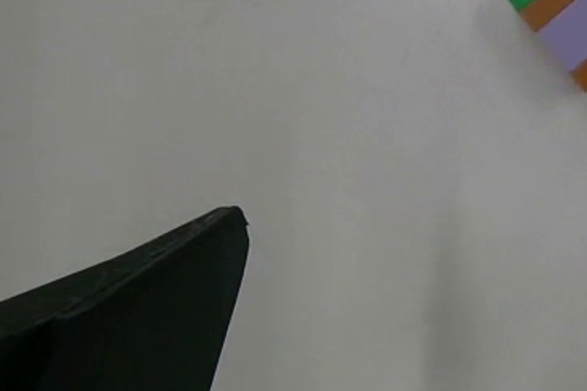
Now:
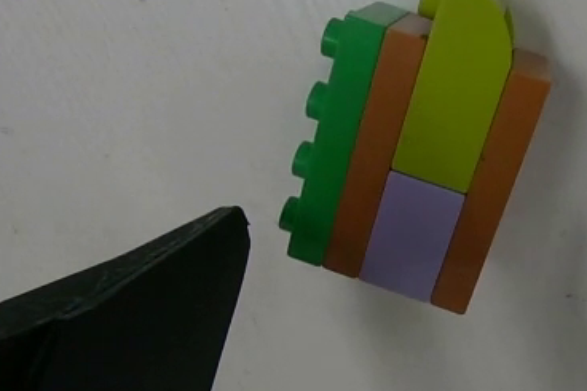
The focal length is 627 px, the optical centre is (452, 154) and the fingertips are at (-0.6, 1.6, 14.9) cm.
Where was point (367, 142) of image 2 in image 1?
out of view
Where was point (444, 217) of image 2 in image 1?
out of view
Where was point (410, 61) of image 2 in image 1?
out of view
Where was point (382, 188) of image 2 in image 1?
out of view
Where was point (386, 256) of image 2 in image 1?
[563, 28]
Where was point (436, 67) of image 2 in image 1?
out of view
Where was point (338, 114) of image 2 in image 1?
out of view
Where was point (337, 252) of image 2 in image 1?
[533, 10]
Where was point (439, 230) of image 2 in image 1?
out of view
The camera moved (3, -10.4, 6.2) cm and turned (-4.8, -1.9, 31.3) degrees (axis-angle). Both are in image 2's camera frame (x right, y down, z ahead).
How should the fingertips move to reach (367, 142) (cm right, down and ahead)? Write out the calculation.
Same point in image 1: out of view, so can't triangulate
Estimated depth ≈ 14.7 cm
Right of the camera = (x - centre x) × depth / focal length = (367 - 452) × 14.7 / 627 = -2.0 cm
Down from the camera = (y - centre y) × depth / focal length = (142 - 154) × 14.7 / 627 = -0.3 cm
Offset = (right, down, depth) - fingertips = (-2.0, -0.3, 14.7) - (-0.6, 1.6, 14.9) = (-1.4, -1.9, -0.2) cm
If I closed now, would that point be between the fingertips? maybe
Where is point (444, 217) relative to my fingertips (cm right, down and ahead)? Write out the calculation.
Same point in image 1: out of view, so can't triangulate
Estimated depth ≈ 15.1 cm
Right of the camera = (x - centre x) × depth / focal length = (444 - 452) × 15.1 / 627 = -0.2 cm
Down from the camera = (y - centre y) × depth / focal length = (217 - 154) × 15.1 / 627 = 1.5 cm
Offset = (right, down, depth) - fingertips = (-0.2, 1.5, 15.1) - (-0.6, 1.6, 14.9) = (0.4, -0.1, 0.2) cm
If I closed now, would that point be between the fingertips? yes
